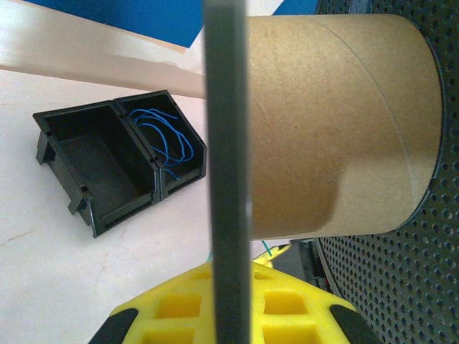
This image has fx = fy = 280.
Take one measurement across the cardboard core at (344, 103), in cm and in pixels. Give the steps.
Real size ≈ 7.1 cm
Edge pixels: (343, 15), (347, 235)
Size in the image = √((347 - 343)² + (235 - 15)²) = 220 px
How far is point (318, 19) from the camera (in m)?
0.09
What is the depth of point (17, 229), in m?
0.36
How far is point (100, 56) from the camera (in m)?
0.51
